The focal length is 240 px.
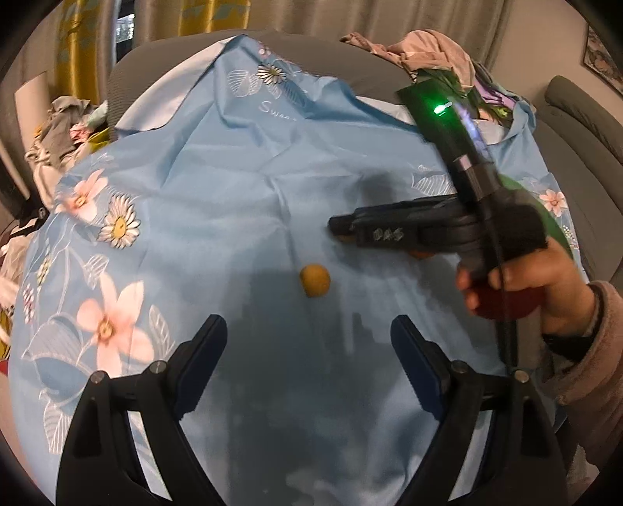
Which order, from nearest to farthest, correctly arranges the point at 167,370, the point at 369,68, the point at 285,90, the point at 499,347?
the point at 167,370, the point at 499,347, the point at 285,90, the point at 369,68

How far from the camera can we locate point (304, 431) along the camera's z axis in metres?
0.12

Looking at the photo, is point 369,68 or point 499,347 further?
point 369,68

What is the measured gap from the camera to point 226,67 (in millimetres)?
331

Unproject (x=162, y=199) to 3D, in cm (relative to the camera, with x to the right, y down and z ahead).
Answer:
(-14.9, -5.5, 19.9)

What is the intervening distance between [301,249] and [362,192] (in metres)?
0.11

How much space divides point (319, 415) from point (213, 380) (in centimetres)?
7.4

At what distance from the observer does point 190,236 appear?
0.624ft

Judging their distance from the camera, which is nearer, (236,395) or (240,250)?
(236,395)

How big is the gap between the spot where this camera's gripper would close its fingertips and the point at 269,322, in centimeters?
4.9

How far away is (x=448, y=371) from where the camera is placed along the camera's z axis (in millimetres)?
67

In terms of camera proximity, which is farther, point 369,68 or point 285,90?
point 369,68

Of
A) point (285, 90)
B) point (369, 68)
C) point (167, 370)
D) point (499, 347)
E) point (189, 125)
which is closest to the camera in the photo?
point (167, 370)

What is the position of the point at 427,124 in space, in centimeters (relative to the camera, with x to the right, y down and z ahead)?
(6.3, -7.1, 10.6)

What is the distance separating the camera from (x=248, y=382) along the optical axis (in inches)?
5.44

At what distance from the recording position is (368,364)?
6.37 inches

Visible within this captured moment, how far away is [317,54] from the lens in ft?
1.28

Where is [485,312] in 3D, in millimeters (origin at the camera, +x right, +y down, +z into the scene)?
(122, 41, 131)

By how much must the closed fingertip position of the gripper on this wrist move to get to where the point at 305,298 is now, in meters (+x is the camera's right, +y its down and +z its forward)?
(-0.005, -0.001, 0.051)

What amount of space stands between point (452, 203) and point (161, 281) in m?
0.21

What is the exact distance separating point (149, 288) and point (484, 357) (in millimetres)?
309

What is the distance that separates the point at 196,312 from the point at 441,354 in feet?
0.53

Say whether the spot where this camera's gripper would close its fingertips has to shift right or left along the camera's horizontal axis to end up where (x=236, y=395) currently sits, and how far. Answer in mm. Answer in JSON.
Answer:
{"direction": "left", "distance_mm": 49}

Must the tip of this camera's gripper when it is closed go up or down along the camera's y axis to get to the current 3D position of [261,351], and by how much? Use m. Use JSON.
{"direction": "down", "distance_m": 0.033}

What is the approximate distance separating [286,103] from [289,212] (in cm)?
32.8

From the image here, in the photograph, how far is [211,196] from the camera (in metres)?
0.22

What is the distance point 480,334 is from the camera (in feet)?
0.62
